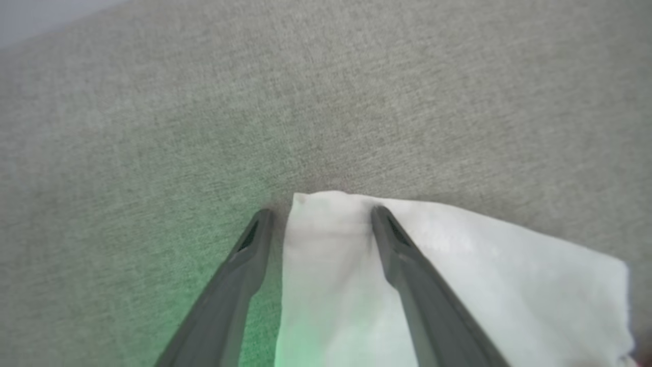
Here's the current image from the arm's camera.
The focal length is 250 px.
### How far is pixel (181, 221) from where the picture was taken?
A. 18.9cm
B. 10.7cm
B

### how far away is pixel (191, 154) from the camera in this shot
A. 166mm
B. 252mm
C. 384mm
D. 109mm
D

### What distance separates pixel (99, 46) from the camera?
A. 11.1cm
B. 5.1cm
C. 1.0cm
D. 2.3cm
A

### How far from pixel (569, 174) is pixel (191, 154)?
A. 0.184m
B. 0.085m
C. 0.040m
A

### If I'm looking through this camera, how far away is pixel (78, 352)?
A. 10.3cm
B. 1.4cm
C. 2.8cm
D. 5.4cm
A

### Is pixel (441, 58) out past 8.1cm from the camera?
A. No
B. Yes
B

